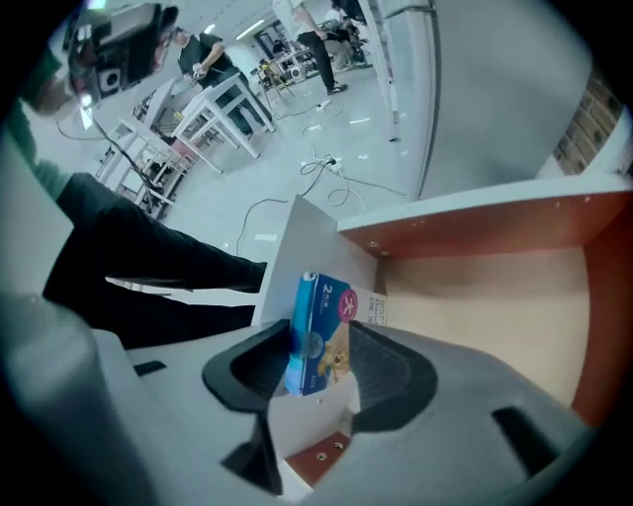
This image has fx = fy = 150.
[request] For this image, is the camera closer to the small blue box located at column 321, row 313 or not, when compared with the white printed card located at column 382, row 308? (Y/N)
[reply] Y
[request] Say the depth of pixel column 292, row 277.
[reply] 113 mm
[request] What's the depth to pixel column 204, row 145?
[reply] 2589 mm
